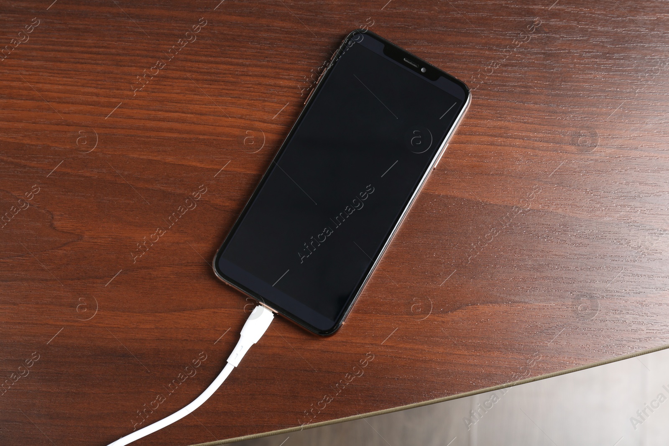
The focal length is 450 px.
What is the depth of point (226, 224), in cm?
23.2
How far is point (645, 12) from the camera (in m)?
0.250
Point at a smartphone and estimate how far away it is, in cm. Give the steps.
Location: (342, 182)
Opposite edges: (269, 307), (414, 56)
Span in pixels = √((414 − 269)² + (307 − 56)²) = 290 px
Real span ≈ 14.8 cm
Distance from the camera = focal length × real span / span in pixels = 450 × 14.8 / 290 = 23.0 cm
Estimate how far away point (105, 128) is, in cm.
23.9
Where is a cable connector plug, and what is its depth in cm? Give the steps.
Location: (251, 333)
Opposite edges: (231, 364), (267, 308)
Span in pixels = √((267 − 231)² + (364 − 308)²) = 67 px
Real span ≈ 3.2 cm
Distance from the camera = focal length × real span / span in pixels = 450 × 3.2 / 67 = 21.5 cm
